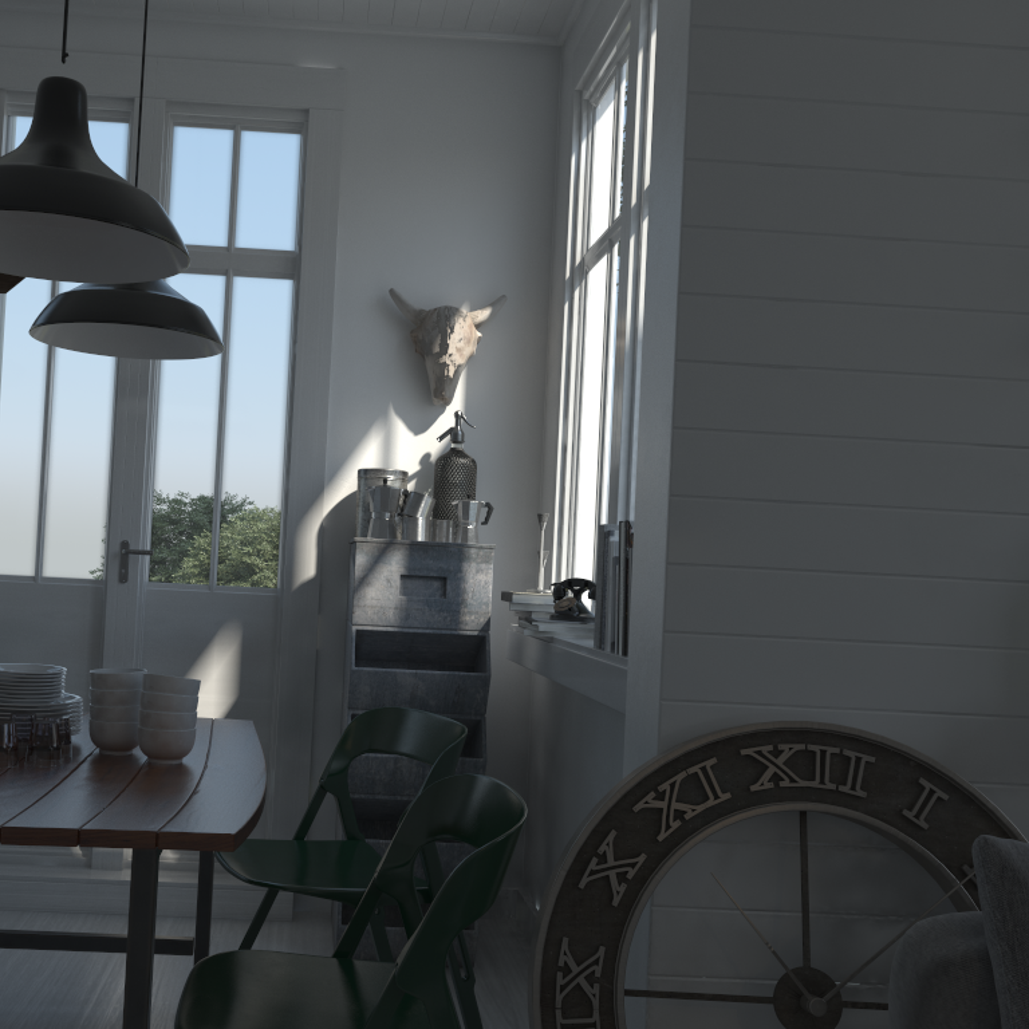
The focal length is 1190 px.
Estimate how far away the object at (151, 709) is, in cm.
294.5
